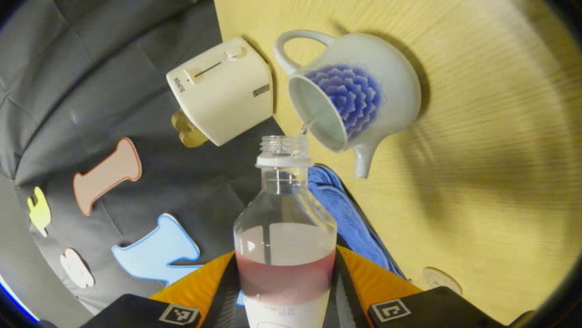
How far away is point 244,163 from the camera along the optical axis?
54.0 centimetres

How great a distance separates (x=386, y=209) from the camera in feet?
0.947

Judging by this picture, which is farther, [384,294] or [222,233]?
[222,233]

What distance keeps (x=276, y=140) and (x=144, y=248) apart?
620mm

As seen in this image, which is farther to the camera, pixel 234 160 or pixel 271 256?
pixel 234 160

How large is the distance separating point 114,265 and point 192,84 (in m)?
0.687

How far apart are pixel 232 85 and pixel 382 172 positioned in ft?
0.834

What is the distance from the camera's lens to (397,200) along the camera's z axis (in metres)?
0.245

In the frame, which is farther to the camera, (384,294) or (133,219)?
(133,219)

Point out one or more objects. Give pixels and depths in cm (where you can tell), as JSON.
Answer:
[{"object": "white teapot", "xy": [380, 93]}, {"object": "wooden table", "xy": [489, 147]}, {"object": "clear water bottle", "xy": [285, 249]}, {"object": "blue cloth", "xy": [350, 215], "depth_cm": 41.2}, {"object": "coaster", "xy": [442, 280]}]

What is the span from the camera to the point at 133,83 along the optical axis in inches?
14.59

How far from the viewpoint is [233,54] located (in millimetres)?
279

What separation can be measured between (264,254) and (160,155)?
0.480 metres

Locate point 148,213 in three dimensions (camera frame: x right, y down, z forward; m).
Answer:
(-0.377, 0.152, 0.478)

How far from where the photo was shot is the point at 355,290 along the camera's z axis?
0.087 metres

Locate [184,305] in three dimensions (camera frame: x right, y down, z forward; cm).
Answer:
(-4.7, 7.4, 7.0)

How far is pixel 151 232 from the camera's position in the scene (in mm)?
483

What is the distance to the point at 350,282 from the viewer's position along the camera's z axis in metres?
0.095
